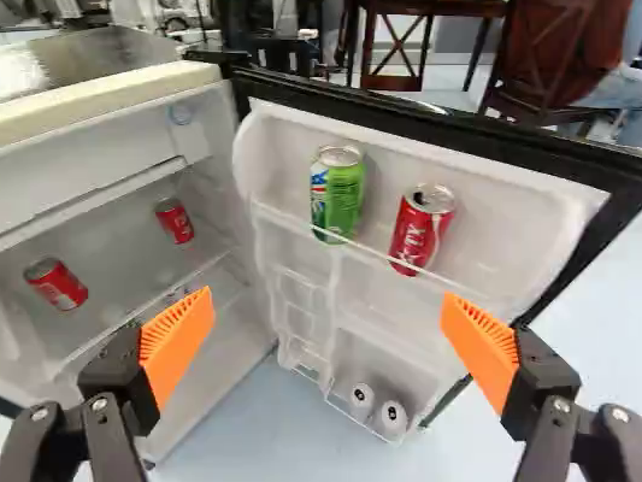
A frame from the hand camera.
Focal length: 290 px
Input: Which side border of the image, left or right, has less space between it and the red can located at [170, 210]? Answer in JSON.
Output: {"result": "left"}
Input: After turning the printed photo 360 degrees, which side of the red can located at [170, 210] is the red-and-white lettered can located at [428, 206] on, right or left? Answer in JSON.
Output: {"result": "right"}
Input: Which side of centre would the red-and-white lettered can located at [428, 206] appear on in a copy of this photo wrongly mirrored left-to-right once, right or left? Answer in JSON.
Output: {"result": "left"}
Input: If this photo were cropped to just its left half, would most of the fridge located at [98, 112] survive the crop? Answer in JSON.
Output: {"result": "yes"}
